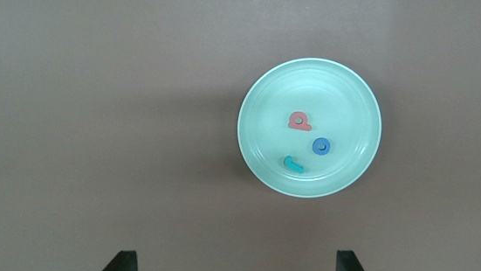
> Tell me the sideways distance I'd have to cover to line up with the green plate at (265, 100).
Should be 0.019m right.
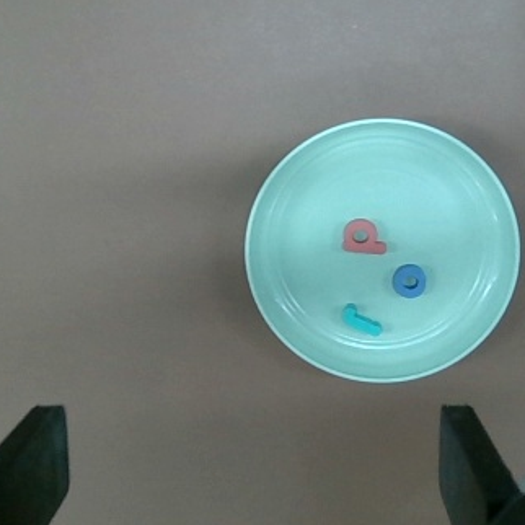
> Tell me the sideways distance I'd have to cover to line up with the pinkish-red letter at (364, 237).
Should be 0.062m right.
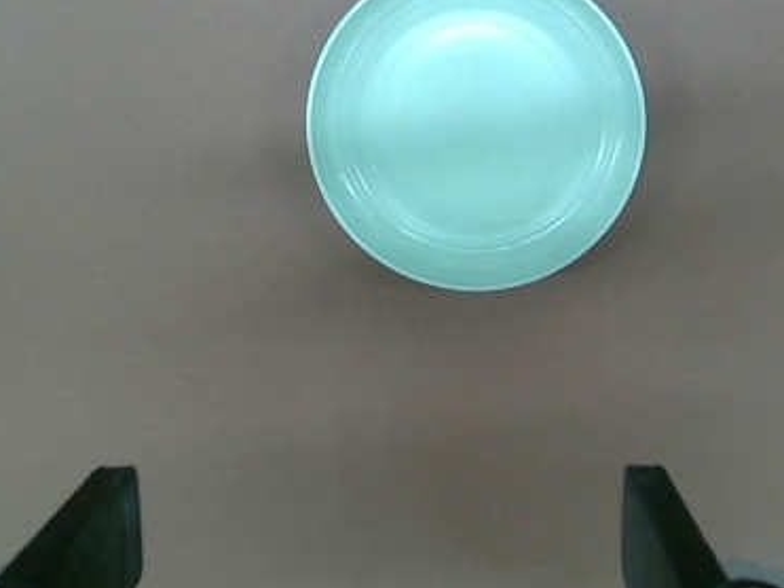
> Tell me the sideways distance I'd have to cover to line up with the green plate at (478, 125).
Should be 0.036m right.
